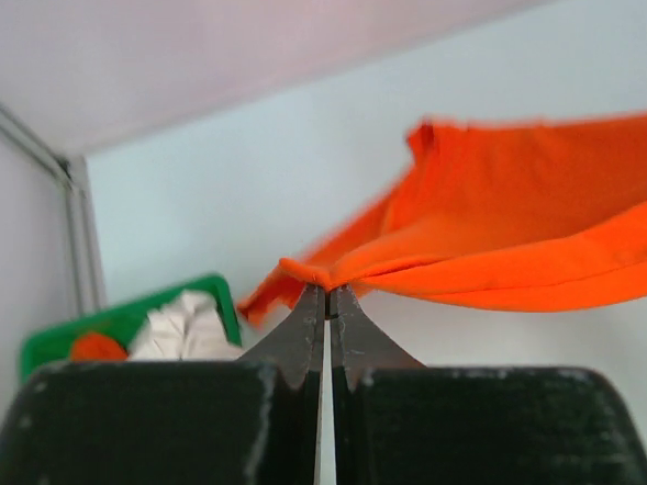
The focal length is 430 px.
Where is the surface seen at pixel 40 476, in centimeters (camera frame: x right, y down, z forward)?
(-2.0, 1.6, 3.0)

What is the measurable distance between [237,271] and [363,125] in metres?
0.296

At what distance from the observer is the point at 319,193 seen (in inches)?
24.46

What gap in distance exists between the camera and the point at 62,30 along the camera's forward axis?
1.742ft

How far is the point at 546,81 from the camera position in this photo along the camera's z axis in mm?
672

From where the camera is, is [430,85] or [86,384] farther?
[430,85]

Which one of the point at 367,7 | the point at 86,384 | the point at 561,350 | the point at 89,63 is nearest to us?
the point at 86,384

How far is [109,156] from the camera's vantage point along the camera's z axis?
683mm

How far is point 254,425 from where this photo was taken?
0.034m

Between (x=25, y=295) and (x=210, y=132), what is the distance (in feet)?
1.120

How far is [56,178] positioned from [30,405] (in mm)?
789

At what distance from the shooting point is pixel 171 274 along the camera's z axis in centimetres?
58.9

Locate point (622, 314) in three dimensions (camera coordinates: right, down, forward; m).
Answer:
(0.367, 0.088, 0.515)

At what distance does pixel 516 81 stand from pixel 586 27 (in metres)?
0.180

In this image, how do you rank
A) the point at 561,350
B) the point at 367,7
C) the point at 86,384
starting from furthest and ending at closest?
the point at 367,7 → the point at 561,350 → the point at 86,384

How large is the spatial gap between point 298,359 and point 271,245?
51.7cm

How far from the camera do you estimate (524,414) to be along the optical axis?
0.032 metres

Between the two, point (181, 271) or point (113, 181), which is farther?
point (113, 181)

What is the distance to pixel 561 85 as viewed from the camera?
66.7cm

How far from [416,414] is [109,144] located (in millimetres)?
768

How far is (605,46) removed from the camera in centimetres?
69.2

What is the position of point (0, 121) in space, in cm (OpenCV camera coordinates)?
(-44.0, -16.6, 58.8)

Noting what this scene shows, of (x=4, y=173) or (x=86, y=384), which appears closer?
(x=86, y=384)
